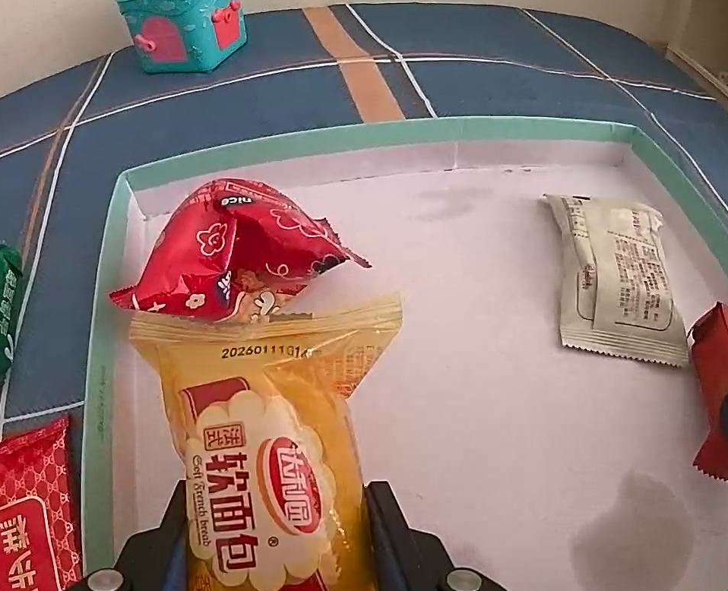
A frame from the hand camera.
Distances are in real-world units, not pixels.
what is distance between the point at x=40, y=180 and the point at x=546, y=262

29.4 cm

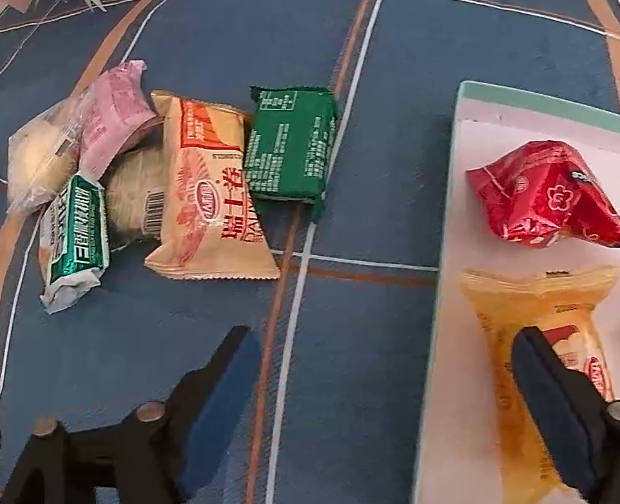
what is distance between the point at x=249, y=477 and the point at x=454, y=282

13.8 cm

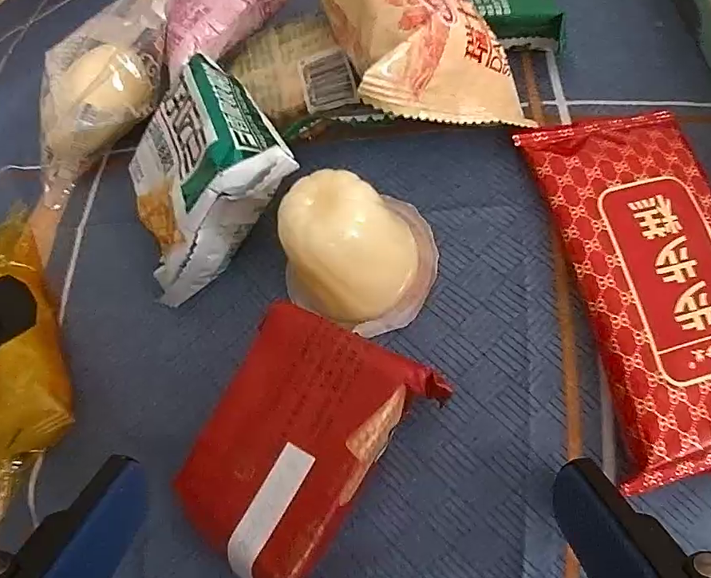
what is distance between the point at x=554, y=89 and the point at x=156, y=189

14.3 cm

